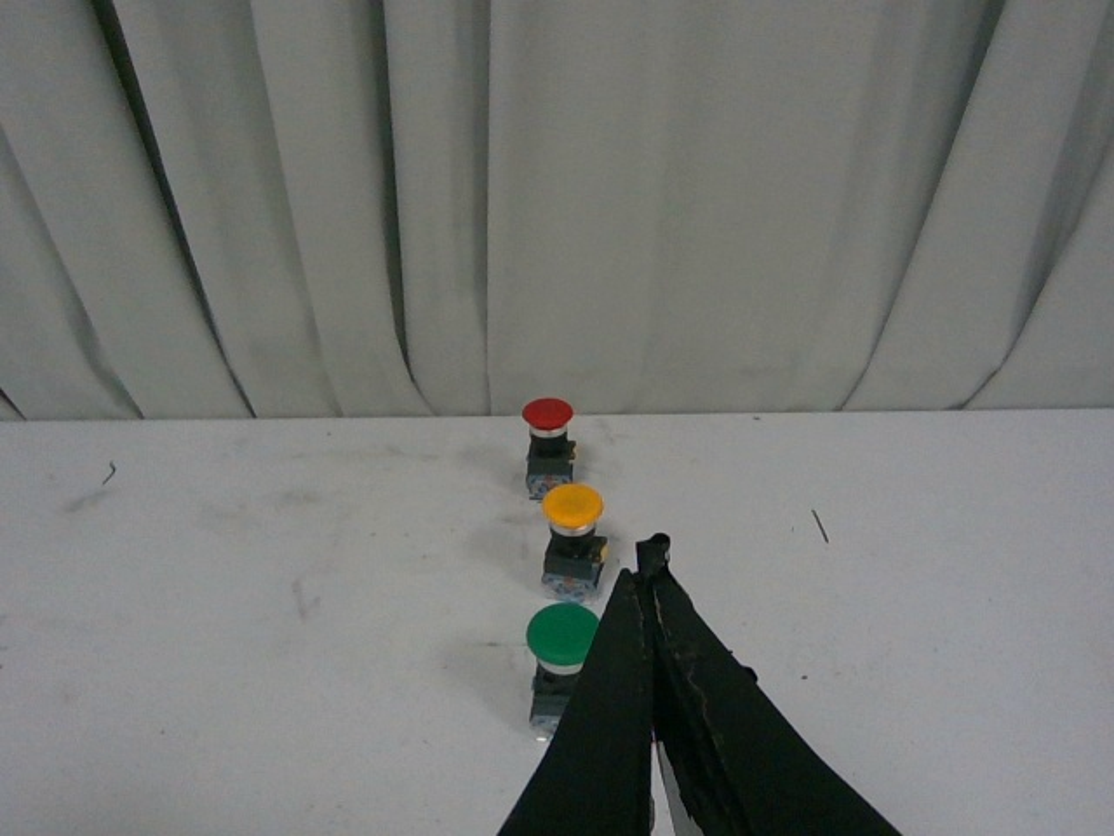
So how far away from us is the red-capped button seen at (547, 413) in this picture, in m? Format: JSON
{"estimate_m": 0.522}
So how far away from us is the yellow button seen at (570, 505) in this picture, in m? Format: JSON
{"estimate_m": 0.424}
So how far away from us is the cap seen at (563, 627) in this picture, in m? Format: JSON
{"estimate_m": 0.339}
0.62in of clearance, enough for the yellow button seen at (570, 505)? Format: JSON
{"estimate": false}
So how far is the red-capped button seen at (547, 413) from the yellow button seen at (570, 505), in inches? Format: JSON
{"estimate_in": 4.5}
